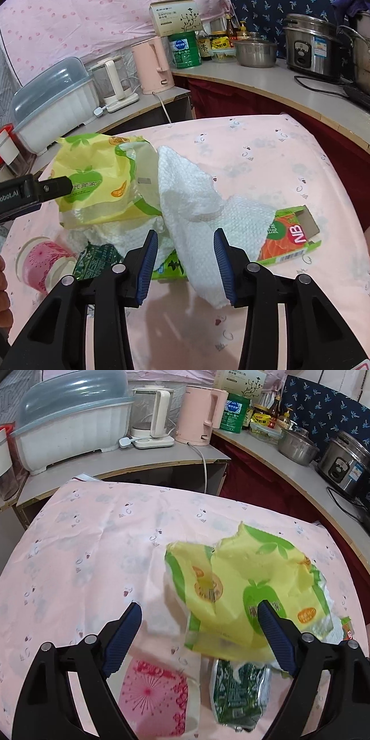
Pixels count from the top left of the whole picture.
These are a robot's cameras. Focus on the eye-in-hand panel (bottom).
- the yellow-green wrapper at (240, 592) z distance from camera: 0.11 metres
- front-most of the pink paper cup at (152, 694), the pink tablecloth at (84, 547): the pink paper cup
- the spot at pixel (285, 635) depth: 0.07 metres
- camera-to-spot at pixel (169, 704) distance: 0.10 metres
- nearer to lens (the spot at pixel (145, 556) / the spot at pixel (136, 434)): the spot at pixel (145, 556)
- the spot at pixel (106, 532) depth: 0.24 metres
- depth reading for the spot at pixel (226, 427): 0.59 metres
